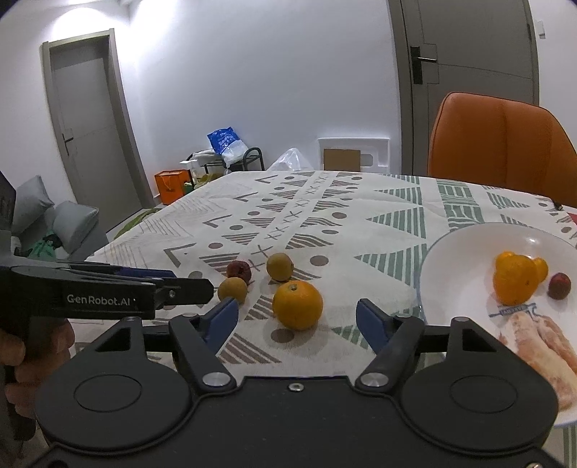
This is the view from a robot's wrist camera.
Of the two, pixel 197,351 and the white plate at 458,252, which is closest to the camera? pixel 197,351
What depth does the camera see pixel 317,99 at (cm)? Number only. 155.6
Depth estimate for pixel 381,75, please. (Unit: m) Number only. 1.310
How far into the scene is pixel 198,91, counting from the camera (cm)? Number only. 186.4
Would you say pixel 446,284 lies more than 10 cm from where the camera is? yep
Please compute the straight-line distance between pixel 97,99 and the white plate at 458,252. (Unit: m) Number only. 3.024
